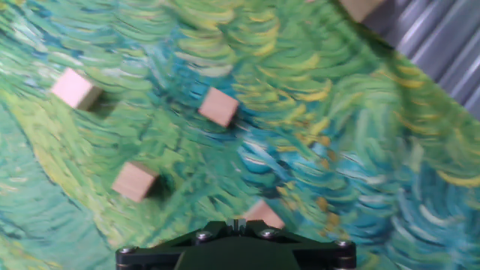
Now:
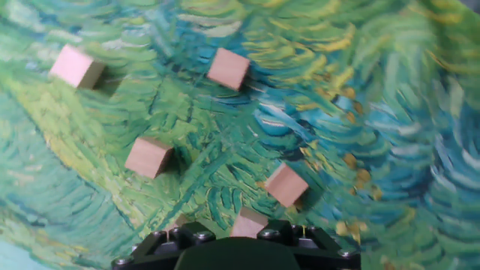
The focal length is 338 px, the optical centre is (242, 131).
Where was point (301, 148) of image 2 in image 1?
[279, 187]
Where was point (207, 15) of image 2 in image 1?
[201, 56]
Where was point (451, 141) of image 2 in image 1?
[411, 195]
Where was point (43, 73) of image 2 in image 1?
[41, 91]
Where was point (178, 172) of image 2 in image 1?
[161, 198]
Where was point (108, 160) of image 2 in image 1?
[94, 179]
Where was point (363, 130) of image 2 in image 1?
[335, 176]
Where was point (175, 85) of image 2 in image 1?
[166, 116]
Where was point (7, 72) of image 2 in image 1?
[6, 85]
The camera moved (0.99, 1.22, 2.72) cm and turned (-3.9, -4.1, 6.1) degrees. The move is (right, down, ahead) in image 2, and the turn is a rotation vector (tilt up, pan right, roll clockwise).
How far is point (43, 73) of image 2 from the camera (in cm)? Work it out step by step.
Same point in image 1: (41, 91)
Lens distortion: small
Without the rotation = (41, 91) rotated by (3.9, 4.1, -6.1) degrees = (67, 89)
Disparity in x = 67 - 43 = 24 px
Pixels from centre = 67 - 242 = -175 px
Depth = (focal length * move right - pixels from centre * move ahead) / disparity = (338 * 0.99 - (-175) * 2.72) / 24 = (334.62 - (-476)) / 24 = 810.62 / 24 = 33.8 cm
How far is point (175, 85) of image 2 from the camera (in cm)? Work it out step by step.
Same point in image 1: (166, 116)
Lens distortion: small
Without the rotation = (166, 116) rotated by (3.9, 4.1, -6.1) degrees = (188, 100)
Disparity in y = 100 - 85 = 15 px
Pixels from centre = 100 - 131 = -31 px
Depth = (focal length * move down - pixels from centre * move ahead) / disparity = (338 * 1.22 - (-31) * 2.72) / 15 = (412.36 - (-84.32)) / 15 = 496.68 / 15 = 33.1 cm
